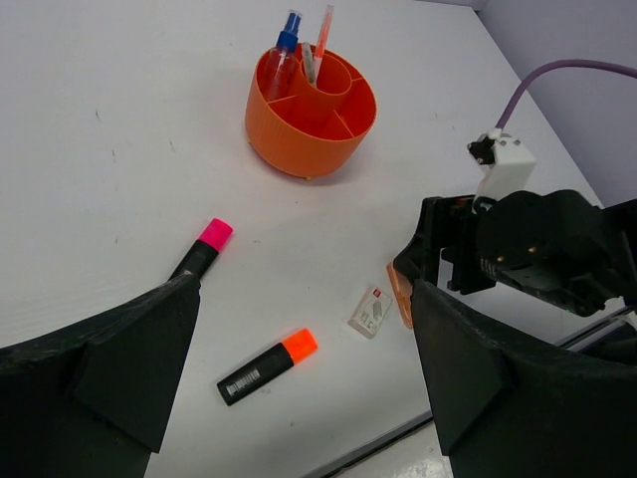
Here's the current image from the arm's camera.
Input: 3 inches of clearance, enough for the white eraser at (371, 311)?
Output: Yes.
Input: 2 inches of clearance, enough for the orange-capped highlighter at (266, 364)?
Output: Yes.
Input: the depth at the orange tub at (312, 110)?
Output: It's about 45.0 centimetres away.
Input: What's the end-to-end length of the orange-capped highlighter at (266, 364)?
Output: I make the orange-capped highlighter at (266, 364) about 10.5 centimetres.
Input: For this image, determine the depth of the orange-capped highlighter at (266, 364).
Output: Its depth is about 37.8 centimetres.
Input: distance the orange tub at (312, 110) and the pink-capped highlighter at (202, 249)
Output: They're about 20.1 centimetres apart.
